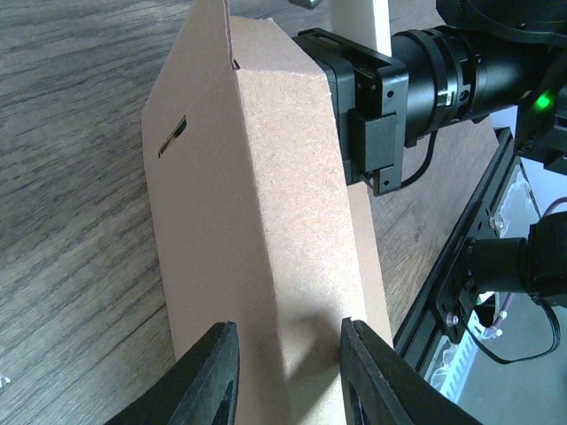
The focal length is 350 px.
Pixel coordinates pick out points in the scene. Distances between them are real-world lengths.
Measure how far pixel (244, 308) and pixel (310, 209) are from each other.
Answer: 3.5 cm
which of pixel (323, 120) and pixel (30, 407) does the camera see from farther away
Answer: pixel (30, 407)
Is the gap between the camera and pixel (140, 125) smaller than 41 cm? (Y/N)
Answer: Y
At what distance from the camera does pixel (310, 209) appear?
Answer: 9.3 cm
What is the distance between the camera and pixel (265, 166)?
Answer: 8.7 cm
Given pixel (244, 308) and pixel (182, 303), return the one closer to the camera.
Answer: pixel (244, 308)
